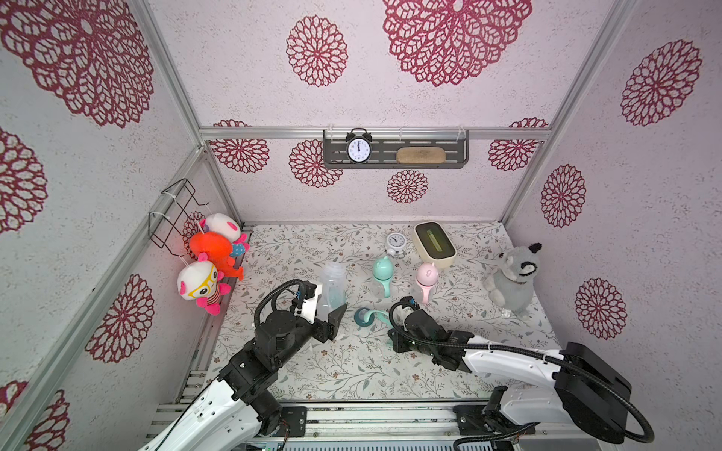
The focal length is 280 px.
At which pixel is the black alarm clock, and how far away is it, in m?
(359, 149), 0.916 m
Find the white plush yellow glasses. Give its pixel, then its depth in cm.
(199, 280), 81.2 cm
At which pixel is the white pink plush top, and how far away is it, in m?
(216, 223), 0.954 m
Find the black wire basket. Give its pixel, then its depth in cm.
(160, 227), 73.7 cm
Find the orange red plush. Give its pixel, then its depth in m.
(214, 244), 0.905 m
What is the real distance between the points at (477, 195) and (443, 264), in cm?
35.9
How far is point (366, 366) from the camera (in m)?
0.853
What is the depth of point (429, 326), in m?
0.643
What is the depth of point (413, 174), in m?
1.105
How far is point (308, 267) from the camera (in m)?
1.089
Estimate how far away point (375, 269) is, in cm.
88.1
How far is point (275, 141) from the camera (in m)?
0.984
